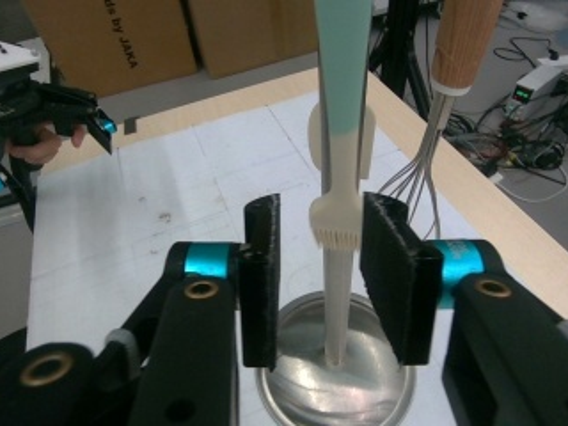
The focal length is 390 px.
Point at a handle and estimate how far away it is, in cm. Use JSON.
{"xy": [453, 70], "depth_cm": 15.8}
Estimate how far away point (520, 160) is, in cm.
136.3
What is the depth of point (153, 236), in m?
0.481
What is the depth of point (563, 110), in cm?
143.4
